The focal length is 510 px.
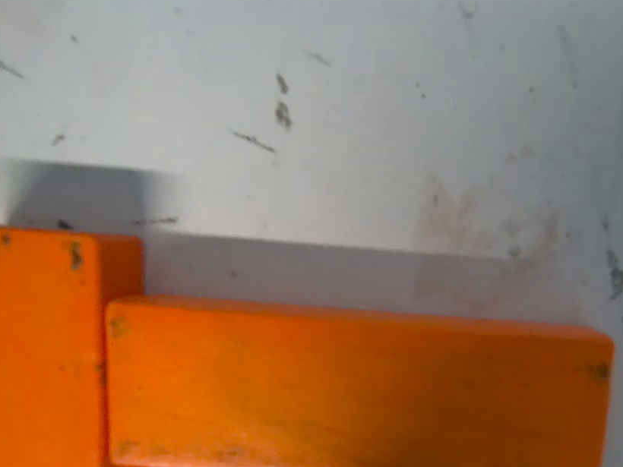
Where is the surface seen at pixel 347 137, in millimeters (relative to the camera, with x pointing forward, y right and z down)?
(104, 8, -17)

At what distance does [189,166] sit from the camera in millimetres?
112

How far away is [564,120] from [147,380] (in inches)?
3.51

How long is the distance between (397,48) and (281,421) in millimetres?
68

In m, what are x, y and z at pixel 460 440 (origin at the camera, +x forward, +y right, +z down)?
(0.084, 0.026, 0.034)

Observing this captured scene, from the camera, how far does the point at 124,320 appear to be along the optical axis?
99mm

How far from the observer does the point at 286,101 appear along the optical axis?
0.352ft

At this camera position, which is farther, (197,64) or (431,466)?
(197,64)

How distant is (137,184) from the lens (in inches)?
4.50

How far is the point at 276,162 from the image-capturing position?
0.352ft

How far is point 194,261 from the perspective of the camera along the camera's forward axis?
0.364 feet

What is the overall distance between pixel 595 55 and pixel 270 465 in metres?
0.093

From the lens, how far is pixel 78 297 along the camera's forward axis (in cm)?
10.1

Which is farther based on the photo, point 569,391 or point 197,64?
point 197,64

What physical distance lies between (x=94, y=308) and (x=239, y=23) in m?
0.056

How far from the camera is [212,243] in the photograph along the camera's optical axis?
0.361ft

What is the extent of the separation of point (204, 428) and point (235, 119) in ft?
0.181

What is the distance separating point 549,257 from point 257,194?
59mm

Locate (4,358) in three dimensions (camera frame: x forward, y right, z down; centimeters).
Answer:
(10.4, -5.3, 2.2)

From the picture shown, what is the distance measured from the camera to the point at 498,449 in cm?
8.2
